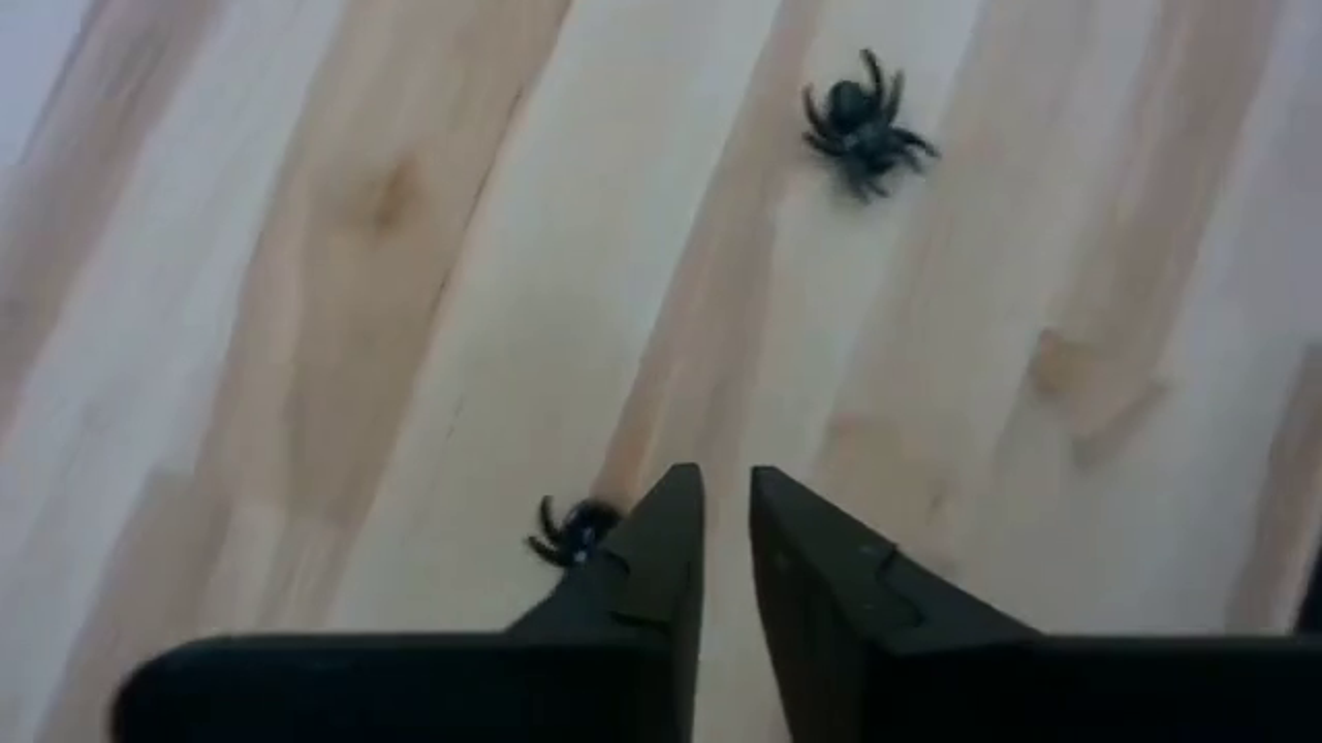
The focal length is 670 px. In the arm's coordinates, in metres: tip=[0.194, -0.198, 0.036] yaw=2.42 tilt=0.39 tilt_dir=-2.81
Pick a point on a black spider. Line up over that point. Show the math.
Black spider: at (571, 537)
Where the gripper would land: (675, 460)
Error right in the image: about -0.023 m
Error up in the image: about -0.016 m
Image right, in the arm's axes = (cos(yaw), sin(yaw)) = (cos(2.42), sin(2.42)) = (-0.751, 0.661)
Image up, in the arm's axes = (-sin(yaw), cos(yaw)) = (-0.661, -0.751)
Move = error right * image right + error up * image up = -0.023 * (-0.751, 0.661) + (-0.016) * (-0.661, -0.751) = (0.028, -0.003) m
Target = tip + move = (0.194, -0.198) + (0.028, -0.003) = (0.222, -0.201) m
Length of the move = sqrt(0.028^2 + (-0.003)^2) = 0.028 m
Lined up already (within 0.02 m)? 0.028 >= 0.02, so no
